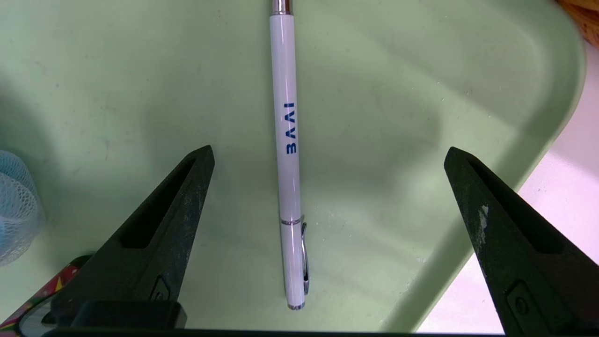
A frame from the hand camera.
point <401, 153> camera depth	138mm
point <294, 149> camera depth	128mm
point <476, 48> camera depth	128mm
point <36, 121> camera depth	120mm
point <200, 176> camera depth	103mm
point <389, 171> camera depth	140mm
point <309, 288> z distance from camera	154mm
